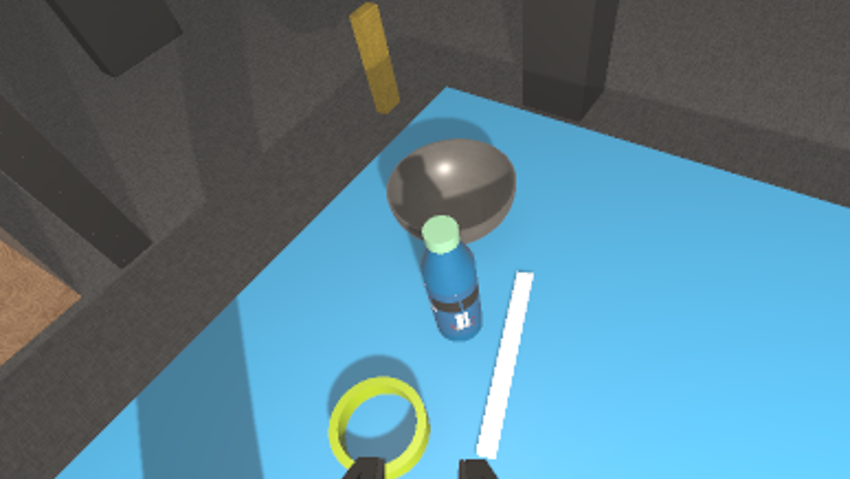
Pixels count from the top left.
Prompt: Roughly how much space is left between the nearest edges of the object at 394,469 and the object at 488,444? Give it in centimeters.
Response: ~4.7 centimetres

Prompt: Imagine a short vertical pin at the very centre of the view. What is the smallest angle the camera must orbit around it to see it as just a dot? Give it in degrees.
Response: ~40 degrees

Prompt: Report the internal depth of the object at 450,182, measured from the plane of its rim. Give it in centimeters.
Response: ~6.1 centimetres

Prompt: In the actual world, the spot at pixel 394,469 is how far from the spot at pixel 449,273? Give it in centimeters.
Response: ~18.0 centimetres

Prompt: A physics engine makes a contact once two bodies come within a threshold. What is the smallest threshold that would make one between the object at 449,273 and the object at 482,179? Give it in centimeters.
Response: ~4.6 centimetres

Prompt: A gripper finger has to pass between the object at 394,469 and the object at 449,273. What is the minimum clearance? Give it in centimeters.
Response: ~6.9 centimetres

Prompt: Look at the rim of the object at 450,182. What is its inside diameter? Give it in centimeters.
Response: ~14.7 centimetres

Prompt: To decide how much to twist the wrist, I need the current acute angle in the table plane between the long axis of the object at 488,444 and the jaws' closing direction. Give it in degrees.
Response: ~75 degrees

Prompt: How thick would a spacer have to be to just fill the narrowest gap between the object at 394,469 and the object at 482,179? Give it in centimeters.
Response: ~15.6 centimetres

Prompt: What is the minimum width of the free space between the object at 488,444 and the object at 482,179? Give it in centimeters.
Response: ~5.4 centimetres

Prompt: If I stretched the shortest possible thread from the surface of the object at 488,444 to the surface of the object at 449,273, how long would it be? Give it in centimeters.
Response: ~2.5 centimetres

